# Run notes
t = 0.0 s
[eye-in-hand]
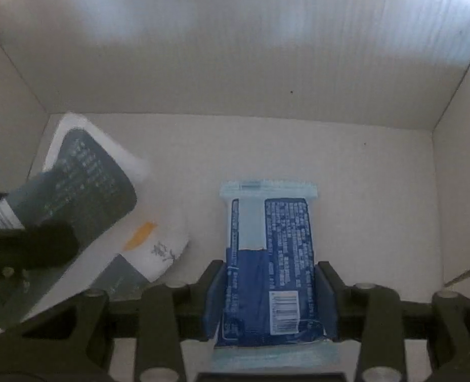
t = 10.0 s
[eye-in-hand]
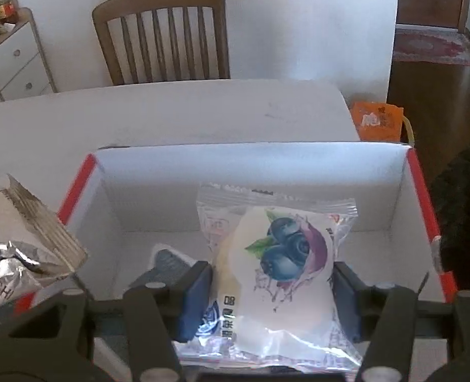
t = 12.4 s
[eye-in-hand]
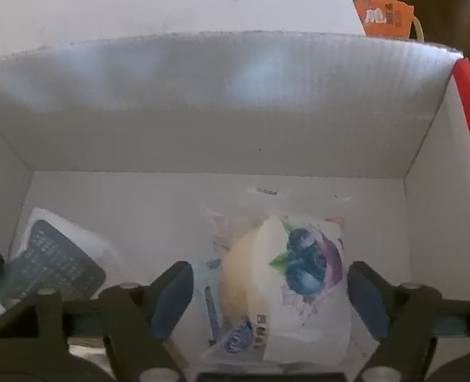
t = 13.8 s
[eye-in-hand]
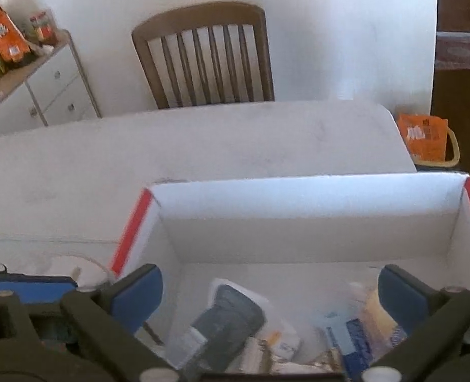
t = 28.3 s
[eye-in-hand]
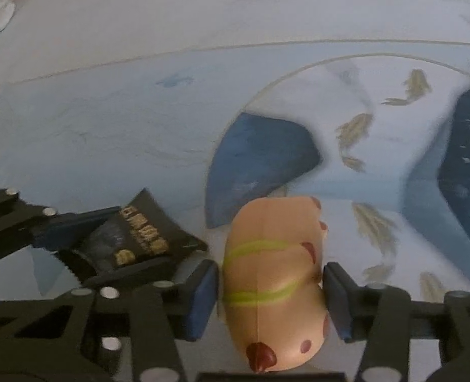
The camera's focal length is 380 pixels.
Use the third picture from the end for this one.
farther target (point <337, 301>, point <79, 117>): point <79, 117>
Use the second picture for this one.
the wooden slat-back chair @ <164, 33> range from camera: 118.9 cm
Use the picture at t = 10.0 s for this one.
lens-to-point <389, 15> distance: 108.1 cm
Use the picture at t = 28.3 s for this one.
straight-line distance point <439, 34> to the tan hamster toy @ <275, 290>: 29.0 cm
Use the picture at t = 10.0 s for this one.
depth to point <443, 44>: 230.7 cm
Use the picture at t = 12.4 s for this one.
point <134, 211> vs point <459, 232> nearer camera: point <459, 232>
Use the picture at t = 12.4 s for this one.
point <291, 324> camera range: 12.1 cm
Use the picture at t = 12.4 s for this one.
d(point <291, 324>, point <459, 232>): 8.0 cm
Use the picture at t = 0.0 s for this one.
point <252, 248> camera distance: 15.3 cm
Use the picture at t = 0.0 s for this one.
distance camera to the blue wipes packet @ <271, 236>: 15.6 cm
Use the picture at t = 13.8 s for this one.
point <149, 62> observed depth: 121.6 cm
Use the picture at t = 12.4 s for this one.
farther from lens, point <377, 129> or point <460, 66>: point <377, 129>
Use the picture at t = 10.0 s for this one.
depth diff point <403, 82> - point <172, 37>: 81.1 cm
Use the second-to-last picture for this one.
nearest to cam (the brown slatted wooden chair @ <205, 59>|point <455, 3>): the brown slatted wooden chair @ <205, 59>
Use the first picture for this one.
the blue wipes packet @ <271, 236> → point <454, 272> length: 9.8 cm
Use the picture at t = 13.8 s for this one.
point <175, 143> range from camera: 57.3 cm
